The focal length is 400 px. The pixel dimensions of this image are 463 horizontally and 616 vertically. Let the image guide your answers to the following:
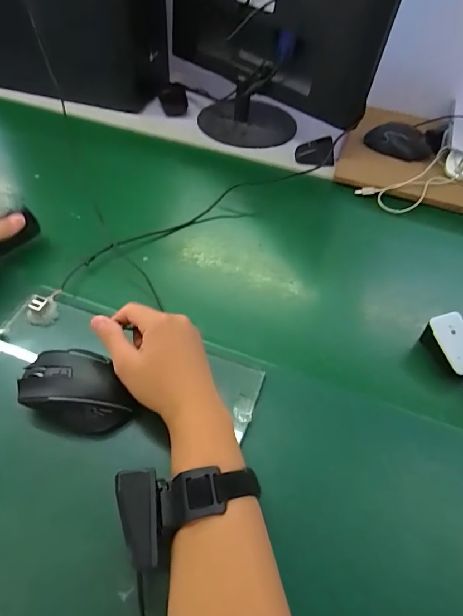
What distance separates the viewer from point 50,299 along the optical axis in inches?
18.57

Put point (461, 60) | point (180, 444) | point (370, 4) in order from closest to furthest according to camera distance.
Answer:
point (180, 444) → point (370, 4) → point (461, 60)

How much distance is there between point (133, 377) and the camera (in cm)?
36.4

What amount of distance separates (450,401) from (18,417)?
467 mm

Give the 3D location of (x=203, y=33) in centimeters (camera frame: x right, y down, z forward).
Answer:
(-5.1, -49.7, 72.5)

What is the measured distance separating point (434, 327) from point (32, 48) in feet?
3.279

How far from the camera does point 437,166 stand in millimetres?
700

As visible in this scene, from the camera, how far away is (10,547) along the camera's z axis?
34.1 cm

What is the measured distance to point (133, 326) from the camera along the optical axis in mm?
403

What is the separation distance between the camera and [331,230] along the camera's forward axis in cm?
62.6

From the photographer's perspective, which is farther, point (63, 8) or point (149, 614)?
point (63, 8)

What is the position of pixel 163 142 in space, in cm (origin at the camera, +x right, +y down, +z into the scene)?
(-12.6, -30.7, 74.7)

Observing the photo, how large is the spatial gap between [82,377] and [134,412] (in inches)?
2.36

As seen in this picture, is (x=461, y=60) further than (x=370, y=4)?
Yes

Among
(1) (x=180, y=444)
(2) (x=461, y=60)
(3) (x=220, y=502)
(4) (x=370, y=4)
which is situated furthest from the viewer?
(2) (x=461, y=60)

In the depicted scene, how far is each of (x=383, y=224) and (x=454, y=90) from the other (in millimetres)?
369

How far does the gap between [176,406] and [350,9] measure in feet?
1.934

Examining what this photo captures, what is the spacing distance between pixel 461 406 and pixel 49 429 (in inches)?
17.42

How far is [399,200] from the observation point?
2.126 feet

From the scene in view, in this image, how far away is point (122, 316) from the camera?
396 mm

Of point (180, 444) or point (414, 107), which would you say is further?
point (414, 107)

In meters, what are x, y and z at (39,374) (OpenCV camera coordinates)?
(-0.186, 0.065, 0.390)

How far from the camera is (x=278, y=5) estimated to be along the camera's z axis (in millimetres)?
613
